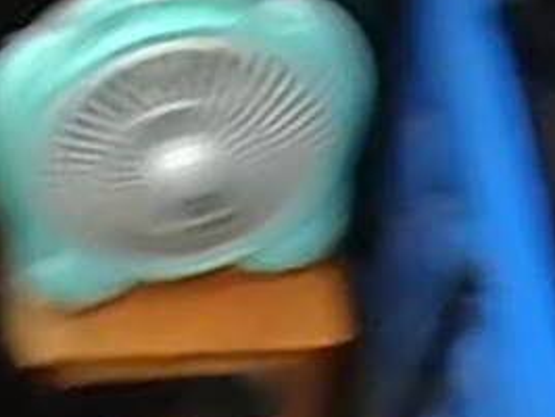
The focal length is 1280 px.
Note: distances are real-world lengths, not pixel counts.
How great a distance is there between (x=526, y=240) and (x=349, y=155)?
0.141 m

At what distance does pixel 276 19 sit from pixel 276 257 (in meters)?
0.173

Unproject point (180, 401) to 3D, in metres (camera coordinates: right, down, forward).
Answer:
(-0.084, 0.165, 1.109)

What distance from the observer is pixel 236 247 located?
33.51 inches

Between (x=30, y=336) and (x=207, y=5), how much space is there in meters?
0.269

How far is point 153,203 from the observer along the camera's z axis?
81.8 cm

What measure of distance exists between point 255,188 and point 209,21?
0.400 feet

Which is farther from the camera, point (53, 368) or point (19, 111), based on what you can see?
point (53, 368)

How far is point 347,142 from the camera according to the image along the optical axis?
0.838 metres

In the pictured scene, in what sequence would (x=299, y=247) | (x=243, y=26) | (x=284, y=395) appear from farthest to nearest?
(x=284, y=395) > (x=299, y=247) > (x=243, y=26)

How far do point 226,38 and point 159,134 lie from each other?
76mm

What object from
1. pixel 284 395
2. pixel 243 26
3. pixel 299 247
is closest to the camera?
pixel 243 26

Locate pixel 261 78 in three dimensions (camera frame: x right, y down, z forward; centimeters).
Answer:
(-0.9, -8.0, 78.4)

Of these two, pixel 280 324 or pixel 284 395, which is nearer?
pixel 280 324

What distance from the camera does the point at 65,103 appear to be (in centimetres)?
77.3

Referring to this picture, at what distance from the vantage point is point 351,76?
817 millimetres

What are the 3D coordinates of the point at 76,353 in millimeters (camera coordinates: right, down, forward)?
(-137, 99, 873)

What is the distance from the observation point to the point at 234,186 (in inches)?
32.30

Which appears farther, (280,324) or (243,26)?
(280,324)

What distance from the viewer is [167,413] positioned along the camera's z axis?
1112 millimetres

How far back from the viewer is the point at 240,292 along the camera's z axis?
88.1 cm

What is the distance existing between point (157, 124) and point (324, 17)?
12.1 cm

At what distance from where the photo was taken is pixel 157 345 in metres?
0.882
